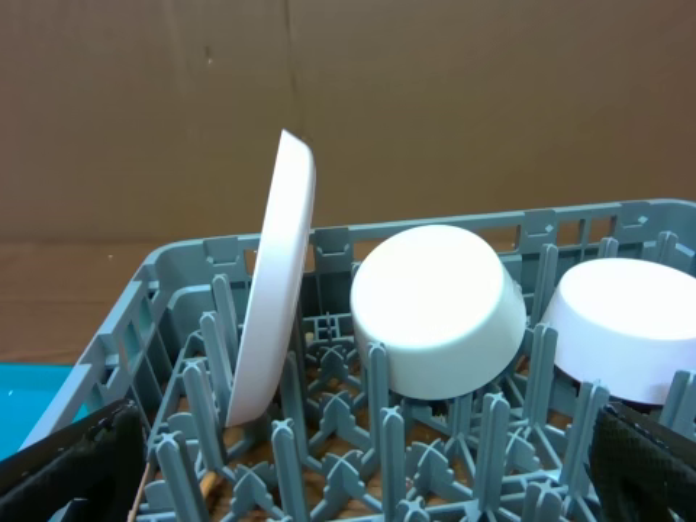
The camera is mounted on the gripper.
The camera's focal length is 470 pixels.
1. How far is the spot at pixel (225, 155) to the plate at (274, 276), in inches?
17.5 in
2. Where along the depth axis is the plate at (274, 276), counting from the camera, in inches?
8.4 in
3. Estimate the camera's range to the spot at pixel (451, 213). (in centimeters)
61.1 cm
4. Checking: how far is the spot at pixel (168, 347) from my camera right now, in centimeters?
38.0 cm
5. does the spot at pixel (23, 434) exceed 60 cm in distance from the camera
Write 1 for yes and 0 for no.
0
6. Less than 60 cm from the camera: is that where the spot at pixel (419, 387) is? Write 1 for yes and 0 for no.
1
